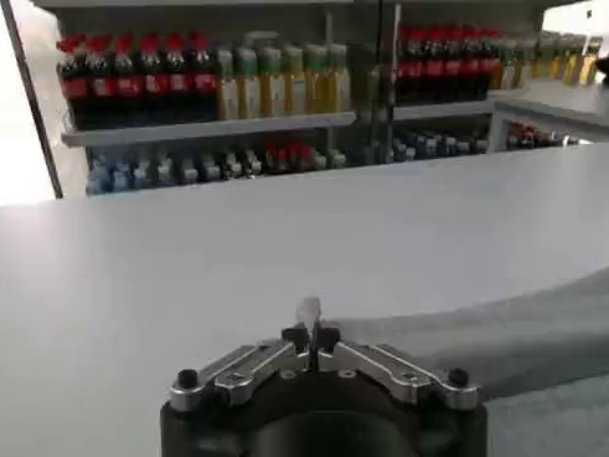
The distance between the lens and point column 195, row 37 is 49.7 in.
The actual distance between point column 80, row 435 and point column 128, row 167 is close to 50.3 in.
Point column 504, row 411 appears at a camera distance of 8.6 in.
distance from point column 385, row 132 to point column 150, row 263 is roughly 40.8 in
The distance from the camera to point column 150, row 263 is 14.1 in.
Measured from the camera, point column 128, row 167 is 53.1 in away.
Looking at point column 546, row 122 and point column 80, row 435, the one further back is point column 546, row 122.
